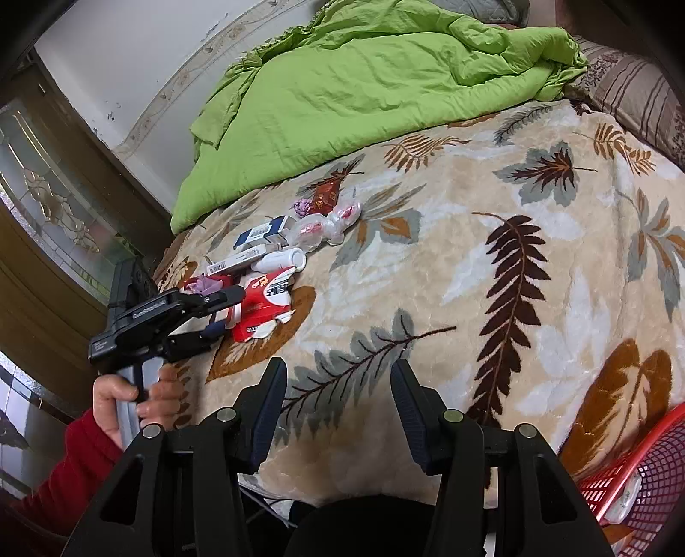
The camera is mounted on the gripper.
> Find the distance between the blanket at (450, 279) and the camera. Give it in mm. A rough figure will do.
209 mm
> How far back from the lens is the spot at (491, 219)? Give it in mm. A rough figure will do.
223 mm
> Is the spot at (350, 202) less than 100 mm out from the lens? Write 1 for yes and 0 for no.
0
